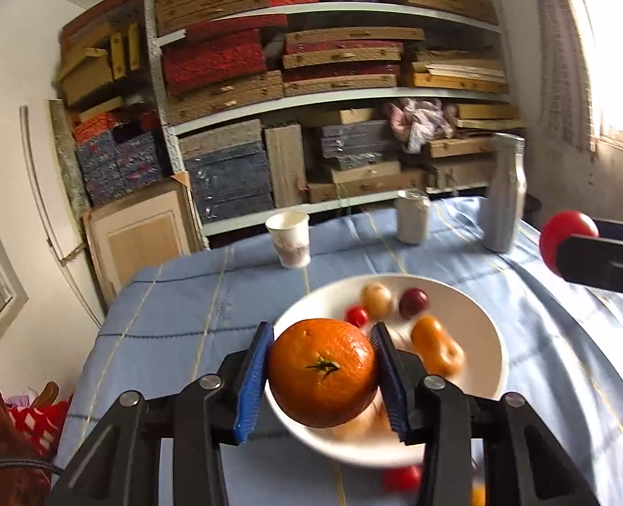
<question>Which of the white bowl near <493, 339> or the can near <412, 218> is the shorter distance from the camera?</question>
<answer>Pretty sure it's the white bowl.</answer>
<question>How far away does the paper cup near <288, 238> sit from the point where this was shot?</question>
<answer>It's roughly 45.6 centimetres from the lens.</answer>
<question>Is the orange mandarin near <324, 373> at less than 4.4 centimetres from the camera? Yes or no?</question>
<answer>no</answer>
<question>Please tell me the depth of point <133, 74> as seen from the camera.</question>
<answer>Its depth is about 97.3 centimetres.</answer>
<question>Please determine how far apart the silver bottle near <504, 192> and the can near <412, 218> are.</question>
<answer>Around 17.6 centimetres.</answer>
